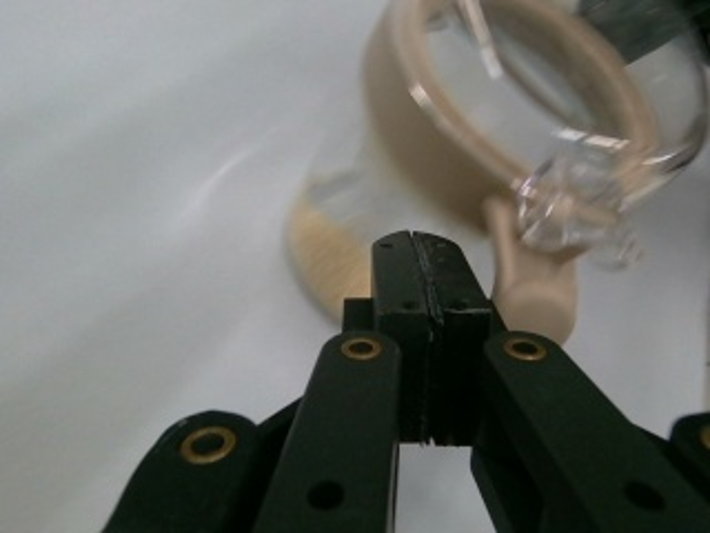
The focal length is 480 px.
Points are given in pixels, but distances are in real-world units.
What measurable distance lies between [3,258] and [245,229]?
0.072 metres

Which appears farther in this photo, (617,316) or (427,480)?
(617,316)

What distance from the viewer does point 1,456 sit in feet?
0.401

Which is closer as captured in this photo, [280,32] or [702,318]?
[280,32]

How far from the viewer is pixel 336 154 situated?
0.207 m

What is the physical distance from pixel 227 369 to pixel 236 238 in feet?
0.155

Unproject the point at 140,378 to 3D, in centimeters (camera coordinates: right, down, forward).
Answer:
(-6.3, 3.3, 14.2)

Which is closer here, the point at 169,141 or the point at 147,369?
the point at 147,369

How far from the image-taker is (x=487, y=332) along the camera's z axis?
0.083 m

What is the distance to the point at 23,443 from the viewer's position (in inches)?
4.93

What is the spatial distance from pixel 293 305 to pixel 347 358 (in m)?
0.101

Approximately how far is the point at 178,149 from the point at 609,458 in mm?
170

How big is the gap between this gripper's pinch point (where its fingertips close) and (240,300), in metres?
0.073

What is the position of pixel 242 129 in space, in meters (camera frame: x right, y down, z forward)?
(-0.045, -0.055, 0.195)

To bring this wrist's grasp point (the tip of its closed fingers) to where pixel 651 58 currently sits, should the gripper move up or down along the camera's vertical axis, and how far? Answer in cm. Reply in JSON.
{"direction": "up", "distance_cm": 6.9}

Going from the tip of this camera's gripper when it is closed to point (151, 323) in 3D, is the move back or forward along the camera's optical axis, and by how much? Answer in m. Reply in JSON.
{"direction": "forward", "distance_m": 0.038}

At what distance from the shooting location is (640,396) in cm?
21.3

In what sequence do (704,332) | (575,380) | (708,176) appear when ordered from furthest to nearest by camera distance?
(708,176) > (704,332) > (575,380)

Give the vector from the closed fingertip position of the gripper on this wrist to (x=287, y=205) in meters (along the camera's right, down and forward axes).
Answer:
(-0.038, -0.026, 0.075)

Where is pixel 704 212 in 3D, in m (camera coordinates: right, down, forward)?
(0.220, -0.034, 0.297)

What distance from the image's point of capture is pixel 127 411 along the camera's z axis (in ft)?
0.449

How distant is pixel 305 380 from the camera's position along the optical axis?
0.160 metres

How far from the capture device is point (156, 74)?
0.190m

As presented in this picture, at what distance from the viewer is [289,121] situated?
0.205 m

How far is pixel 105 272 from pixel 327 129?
109 mm

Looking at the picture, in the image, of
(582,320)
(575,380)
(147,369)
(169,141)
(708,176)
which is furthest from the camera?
(708,176)

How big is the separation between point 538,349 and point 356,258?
0.347ft
